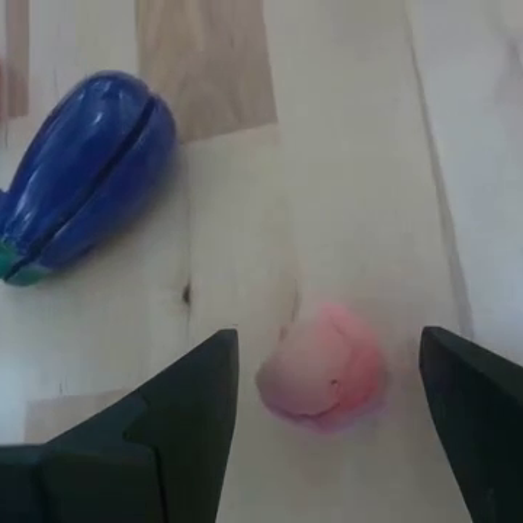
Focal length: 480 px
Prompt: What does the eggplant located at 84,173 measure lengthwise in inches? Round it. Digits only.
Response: 3

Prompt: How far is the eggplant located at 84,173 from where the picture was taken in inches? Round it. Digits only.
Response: 5

